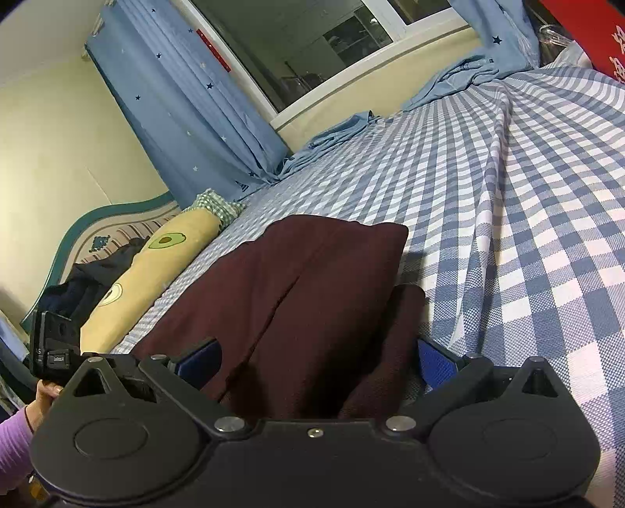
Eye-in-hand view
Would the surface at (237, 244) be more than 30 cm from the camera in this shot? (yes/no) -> Yes
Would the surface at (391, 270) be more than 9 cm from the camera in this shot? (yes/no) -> Yes
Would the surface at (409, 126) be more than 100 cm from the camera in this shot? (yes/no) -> No
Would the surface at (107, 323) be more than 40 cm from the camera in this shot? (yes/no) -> Yes
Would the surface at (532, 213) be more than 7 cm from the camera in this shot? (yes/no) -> Yes
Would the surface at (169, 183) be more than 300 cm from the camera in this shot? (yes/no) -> No
